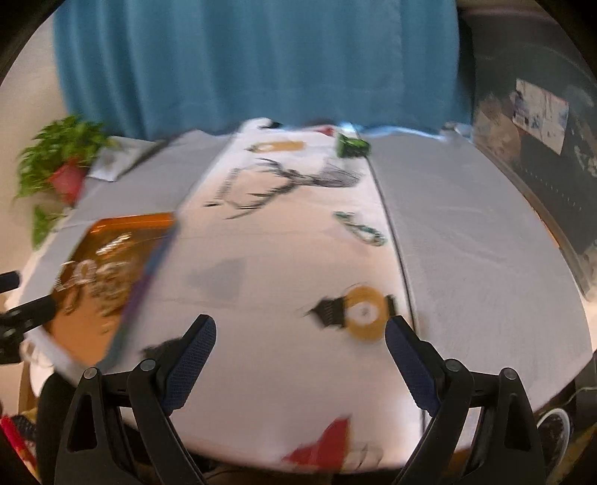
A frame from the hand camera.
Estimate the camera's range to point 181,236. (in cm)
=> About 29.3 cm from the camera.
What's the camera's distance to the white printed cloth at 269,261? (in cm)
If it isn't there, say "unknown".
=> It's 25.0 cm away.
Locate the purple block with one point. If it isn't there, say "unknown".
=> unknown
